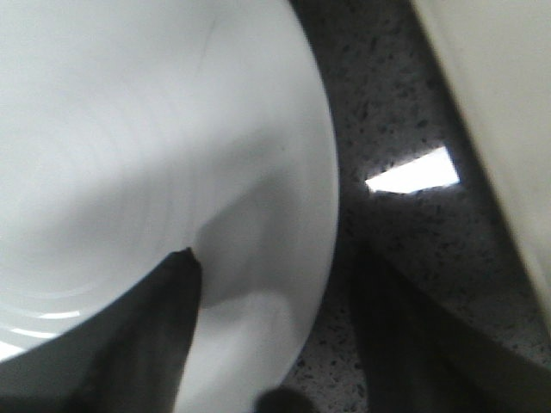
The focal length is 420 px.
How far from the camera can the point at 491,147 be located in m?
0.11

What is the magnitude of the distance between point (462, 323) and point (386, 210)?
0.04m

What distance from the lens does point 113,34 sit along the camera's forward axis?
117mm

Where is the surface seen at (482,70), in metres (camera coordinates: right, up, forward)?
(0.053, 0.030, 0.109)

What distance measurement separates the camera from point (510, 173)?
112mm

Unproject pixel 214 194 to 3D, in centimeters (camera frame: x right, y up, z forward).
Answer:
(-1.8, -0.2, 12.1)

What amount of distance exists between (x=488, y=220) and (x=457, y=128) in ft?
0.09

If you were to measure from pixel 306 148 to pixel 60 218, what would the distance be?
7.7cm

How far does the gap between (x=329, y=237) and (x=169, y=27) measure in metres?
0.07

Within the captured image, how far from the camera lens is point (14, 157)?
4.97 inches

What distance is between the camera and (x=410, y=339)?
83 mm

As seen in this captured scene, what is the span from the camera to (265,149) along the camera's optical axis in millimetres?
116

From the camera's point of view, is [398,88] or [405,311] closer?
[405,311]

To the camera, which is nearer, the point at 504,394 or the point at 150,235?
the point at 504,394

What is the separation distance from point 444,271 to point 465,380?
0.06 m

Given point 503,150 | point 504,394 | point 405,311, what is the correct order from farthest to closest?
point 503,150 → point 405,311 → point 504,394

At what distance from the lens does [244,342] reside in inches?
4.92

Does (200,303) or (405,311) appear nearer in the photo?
(405,311)

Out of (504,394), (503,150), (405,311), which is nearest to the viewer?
(504,394)

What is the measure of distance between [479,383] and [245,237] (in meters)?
0.07

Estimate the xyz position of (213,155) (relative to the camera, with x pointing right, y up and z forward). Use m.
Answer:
(-0.018, 0.009, 0.119)

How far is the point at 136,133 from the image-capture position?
12.1 centimetres

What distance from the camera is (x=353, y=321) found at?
120 millimetres
